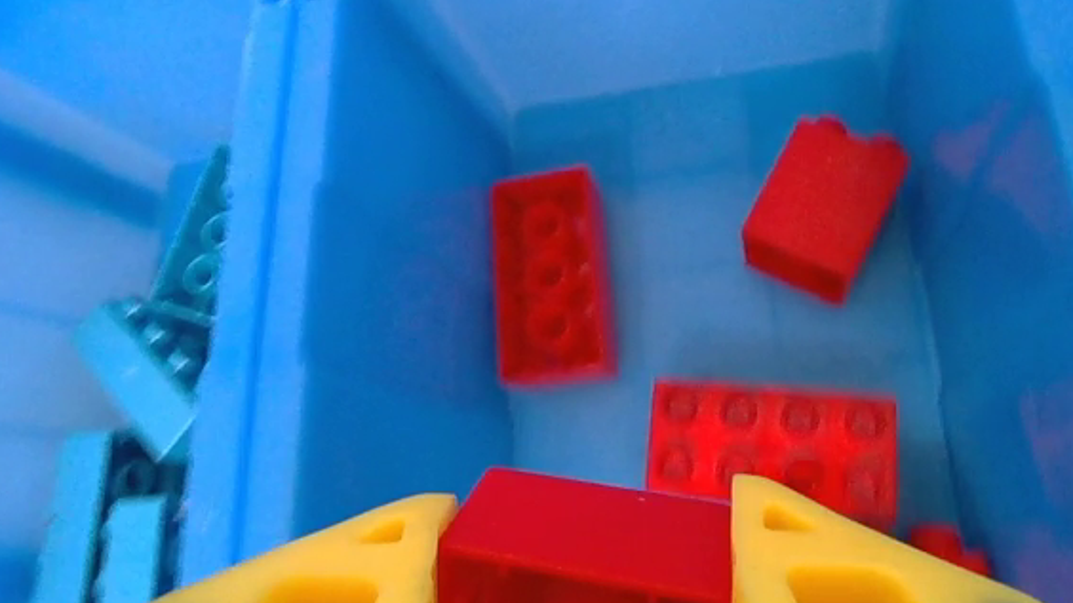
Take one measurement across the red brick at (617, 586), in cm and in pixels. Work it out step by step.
Real span ≈ 2.7 cm
Edge pixels: (438, 586), (729, 586)
Span in the image = 729 - 438 = 291 px
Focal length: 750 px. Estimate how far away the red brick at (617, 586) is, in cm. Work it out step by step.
Depth = focal length × real span / span in the image = 750 × 2.7 / 291 = 7.0 cm
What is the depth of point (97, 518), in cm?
23.3
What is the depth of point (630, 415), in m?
0.23
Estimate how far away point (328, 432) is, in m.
0.14
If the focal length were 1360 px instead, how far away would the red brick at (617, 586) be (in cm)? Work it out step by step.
Depth = focal length × real span / span in the image = 1360 × 2.7 / 291 = 12.6 cm
